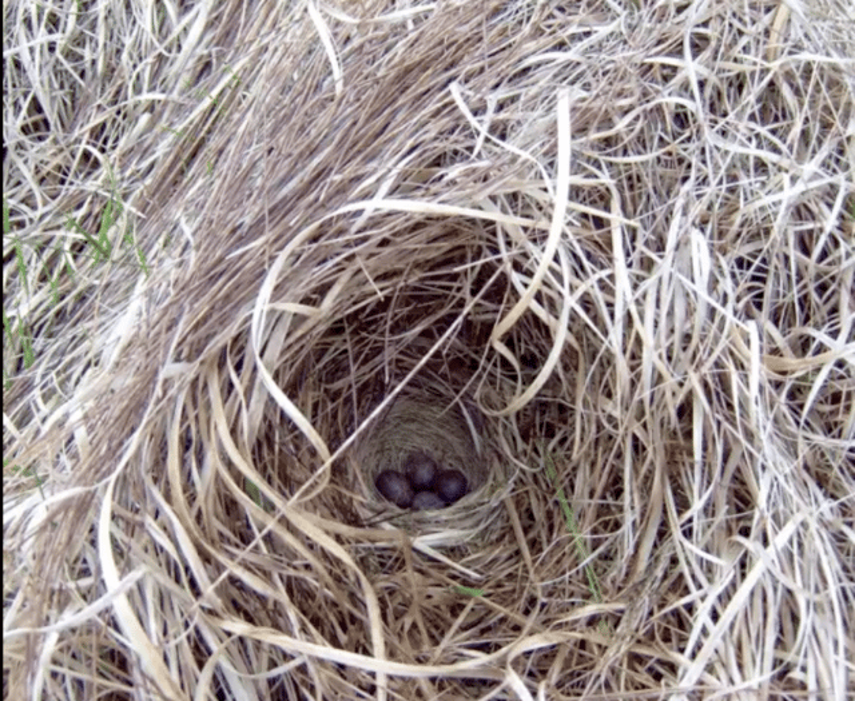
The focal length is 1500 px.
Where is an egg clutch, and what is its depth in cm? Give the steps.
Location: (421, 484)
Edge pixels: (374, 482), (468, 486)
Size in pixels = √((468 - 374)² + (486 - 482)²) = 94 px
Real size ≈ 4.4 cm
Depth = focal length · real size / size in pixels = 1500 · 4.4 / 94 = 70.2 cm
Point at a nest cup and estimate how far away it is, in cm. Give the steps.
Location: (429, 439)
Edge pixels: (356, 446), (486, 445)
Size in pixels = √((486 - 356)² + (446 - 445)²) = 130 px
Real size ≈ 6.0 cm
Depth = focal length · real size / size in pixels = 1500 · 6.0 / 130 = 69.2 cm
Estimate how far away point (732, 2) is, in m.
0.57
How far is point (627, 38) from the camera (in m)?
0.57
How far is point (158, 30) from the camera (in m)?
0.63
